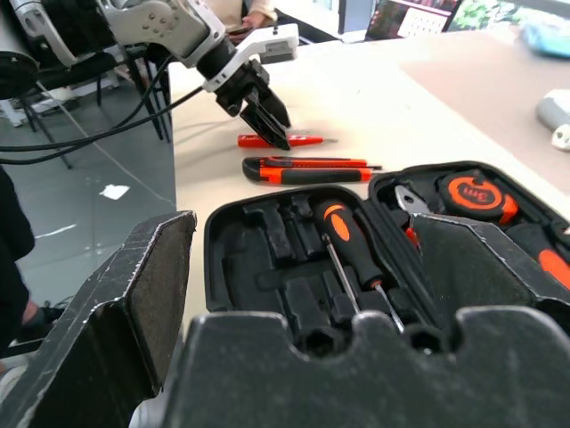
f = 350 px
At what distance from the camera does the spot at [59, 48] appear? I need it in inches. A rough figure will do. roughly 11 in
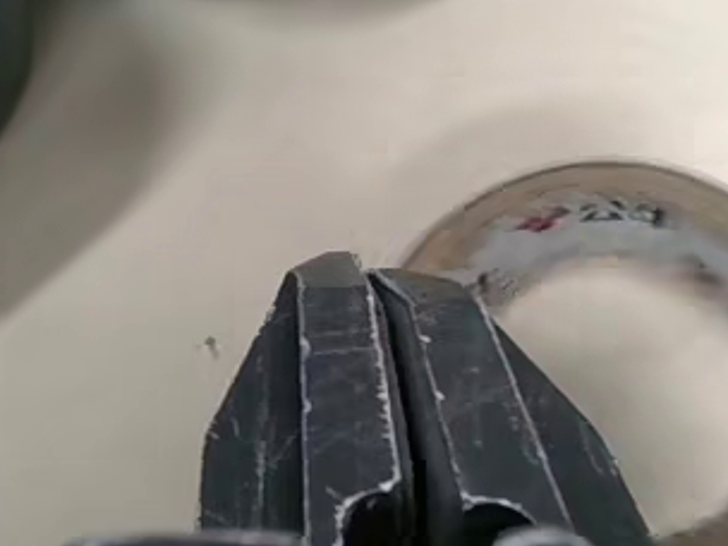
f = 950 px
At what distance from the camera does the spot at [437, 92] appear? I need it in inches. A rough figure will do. roughly 5 in
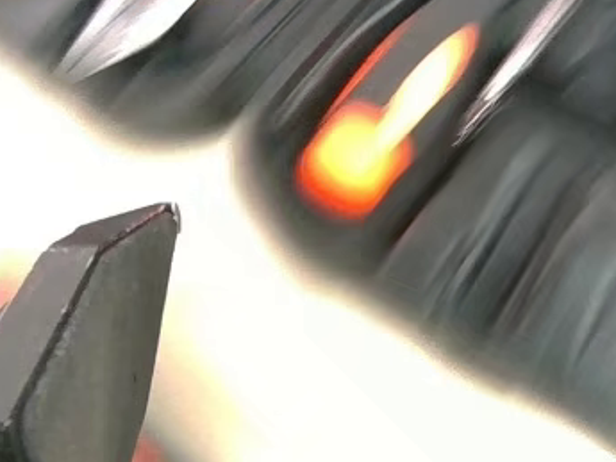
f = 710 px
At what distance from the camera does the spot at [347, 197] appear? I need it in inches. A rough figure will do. roughly 6 in
